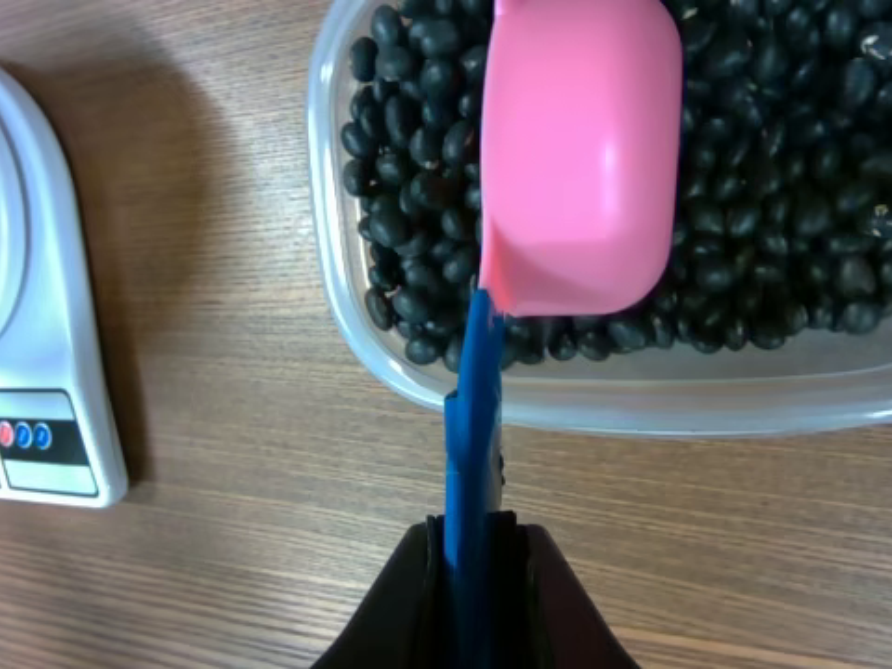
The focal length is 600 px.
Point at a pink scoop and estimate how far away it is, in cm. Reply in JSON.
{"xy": [584, 58], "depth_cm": 11.0}
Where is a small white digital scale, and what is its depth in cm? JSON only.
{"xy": [0, 407], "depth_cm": 29.1}
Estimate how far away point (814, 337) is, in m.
0.152
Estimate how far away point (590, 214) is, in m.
0.114
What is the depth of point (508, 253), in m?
0.118
